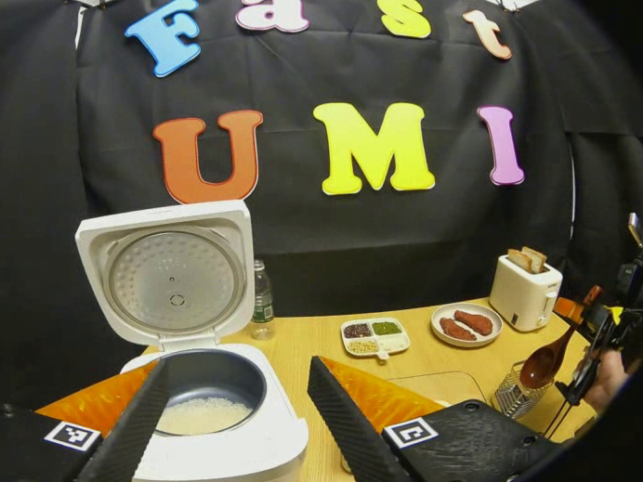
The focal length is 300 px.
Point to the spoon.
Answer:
(544, 366)

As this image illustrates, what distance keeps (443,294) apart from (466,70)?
33.06 inches

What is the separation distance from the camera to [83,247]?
0.271 m

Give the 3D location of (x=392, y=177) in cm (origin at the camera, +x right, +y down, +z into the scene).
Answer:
(21.0, -19.9, 81.8)

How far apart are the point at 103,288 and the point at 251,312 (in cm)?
21.9

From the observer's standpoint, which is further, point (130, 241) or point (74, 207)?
point (74, 207)

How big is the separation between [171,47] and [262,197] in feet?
2.083

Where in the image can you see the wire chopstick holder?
(516, 397)

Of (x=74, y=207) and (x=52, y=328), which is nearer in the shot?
(x=52, y=328)

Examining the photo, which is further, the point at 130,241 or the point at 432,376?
the point at 432,376

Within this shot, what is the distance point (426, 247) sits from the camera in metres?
0.861

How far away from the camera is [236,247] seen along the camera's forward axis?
0.373m

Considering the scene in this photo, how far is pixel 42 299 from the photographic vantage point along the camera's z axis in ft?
1.657

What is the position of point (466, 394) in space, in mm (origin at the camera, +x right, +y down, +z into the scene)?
(289, 309, 428)

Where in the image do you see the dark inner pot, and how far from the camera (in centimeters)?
[210,388], 39.4 centimeters

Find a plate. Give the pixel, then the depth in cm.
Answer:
[466,326], 65.2 cm

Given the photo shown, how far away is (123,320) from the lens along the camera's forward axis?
0.341m

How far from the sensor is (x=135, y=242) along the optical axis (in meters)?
0.308

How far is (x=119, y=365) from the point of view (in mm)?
725

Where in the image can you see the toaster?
(524, 291)

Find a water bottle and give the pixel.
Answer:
[262, 300]

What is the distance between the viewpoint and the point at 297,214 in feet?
2.655

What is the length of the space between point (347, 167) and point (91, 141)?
770mm
